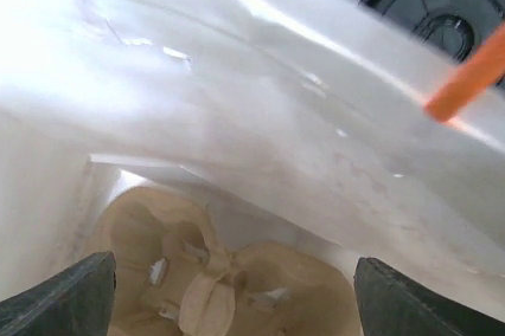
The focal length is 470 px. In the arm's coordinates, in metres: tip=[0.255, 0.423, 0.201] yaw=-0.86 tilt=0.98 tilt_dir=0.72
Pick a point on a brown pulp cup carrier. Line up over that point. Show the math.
Brown pulp cup carrier: pixel (256, 321)
Going straight down, the gripper lands at: (240, 266)
Error right in the image ≈ 0.010 m
Error up in the image ≈ -0.035 m
Image right, in the arm's axes = (cos(yaw), sin(yaw)) = (cos(-0.86), sin(-0.86)) = (0.652, -0.758)
Image up, in the arm's axes = (-sin(yaw), cos(yaw)) = (0.758, 0.652)
Move = error right · image right + error up · image up = 0.010 · (0.652, -0.758) + (-0.035) · (0.758, 0.652) = (-0.020, -0.030) m
Goal = tip + move = (0.255, 0.423) + (-0.020, -0.030) = (0.235, 0.393) m
Distance to move = √((-0.020)² + (-0.030)²) = 0.036 m
Already lined up (within 0.02 m)? 0.036 ≥ 0.02, so no
